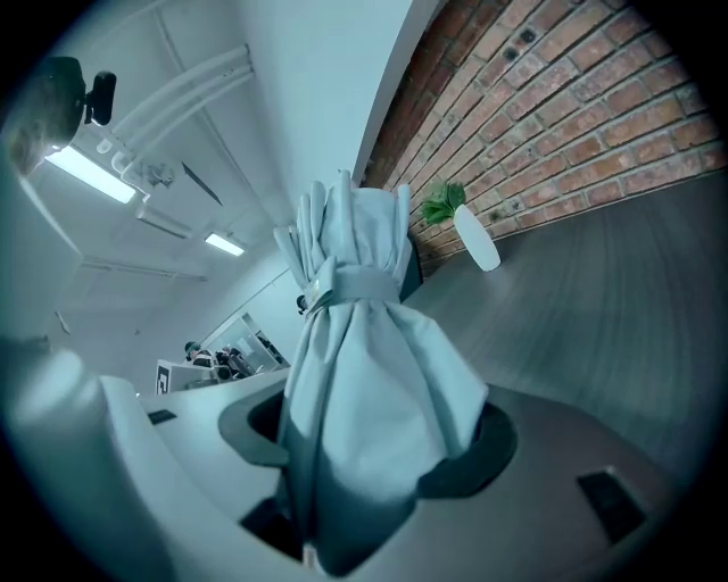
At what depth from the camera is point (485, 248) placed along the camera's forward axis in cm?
42.8

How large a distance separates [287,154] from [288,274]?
3189 mm

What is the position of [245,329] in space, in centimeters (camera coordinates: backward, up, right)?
(-407.2, -118.1, -319.1)

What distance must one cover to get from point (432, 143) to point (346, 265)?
0.743 meters

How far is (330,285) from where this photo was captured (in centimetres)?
9.8

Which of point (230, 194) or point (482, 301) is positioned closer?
point (482, 301)

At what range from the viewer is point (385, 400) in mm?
69

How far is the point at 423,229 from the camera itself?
930mm

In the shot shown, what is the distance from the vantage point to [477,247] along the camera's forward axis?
0.443m

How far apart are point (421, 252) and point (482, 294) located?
0.762 m

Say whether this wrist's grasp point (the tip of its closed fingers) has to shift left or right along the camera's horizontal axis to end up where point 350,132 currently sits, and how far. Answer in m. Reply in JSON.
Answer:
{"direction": "left", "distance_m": 0.046}

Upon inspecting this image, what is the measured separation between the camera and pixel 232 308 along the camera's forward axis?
12.654 ft

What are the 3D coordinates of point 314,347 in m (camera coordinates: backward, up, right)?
(-0.082, -0.031, -0.024)

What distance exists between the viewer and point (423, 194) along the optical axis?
29.90 inches

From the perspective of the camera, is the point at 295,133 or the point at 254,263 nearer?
the point at 295,133

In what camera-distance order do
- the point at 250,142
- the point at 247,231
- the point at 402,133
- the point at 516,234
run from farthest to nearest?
the point at 247,231
the point at 250,142
the point at 402,133
the point at 516,234

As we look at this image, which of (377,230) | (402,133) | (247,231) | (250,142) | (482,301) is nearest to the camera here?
(377,230)

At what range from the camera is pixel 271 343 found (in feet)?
13.783

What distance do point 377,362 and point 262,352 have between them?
207.84 inches

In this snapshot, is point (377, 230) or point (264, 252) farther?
point (264, 252)

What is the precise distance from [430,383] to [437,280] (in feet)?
2.239

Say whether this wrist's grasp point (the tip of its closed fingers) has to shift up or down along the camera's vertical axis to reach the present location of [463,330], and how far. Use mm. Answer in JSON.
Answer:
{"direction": "down", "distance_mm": 44}

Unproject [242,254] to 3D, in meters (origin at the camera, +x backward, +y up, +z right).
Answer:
(-3.935, 0.831, -3.133)

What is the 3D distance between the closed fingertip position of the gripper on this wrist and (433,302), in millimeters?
503

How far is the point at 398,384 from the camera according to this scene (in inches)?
2.89

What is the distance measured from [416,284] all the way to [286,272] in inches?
156.32

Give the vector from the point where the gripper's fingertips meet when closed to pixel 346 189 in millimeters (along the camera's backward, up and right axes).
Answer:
(-5, 121, -4)
